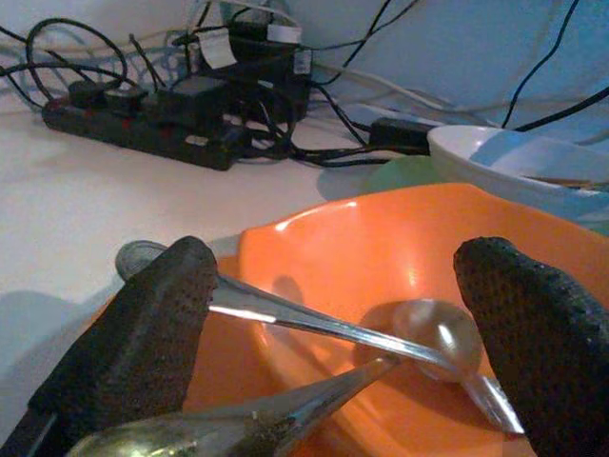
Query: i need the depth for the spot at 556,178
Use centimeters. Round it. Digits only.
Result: 34
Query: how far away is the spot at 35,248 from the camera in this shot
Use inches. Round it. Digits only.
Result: 10
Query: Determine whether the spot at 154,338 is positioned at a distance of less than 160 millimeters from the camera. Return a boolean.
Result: True
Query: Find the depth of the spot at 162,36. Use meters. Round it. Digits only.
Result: 0.61
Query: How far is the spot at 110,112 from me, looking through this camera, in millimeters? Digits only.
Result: 438
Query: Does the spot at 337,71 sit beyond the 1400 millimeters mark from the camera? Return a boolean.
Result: False
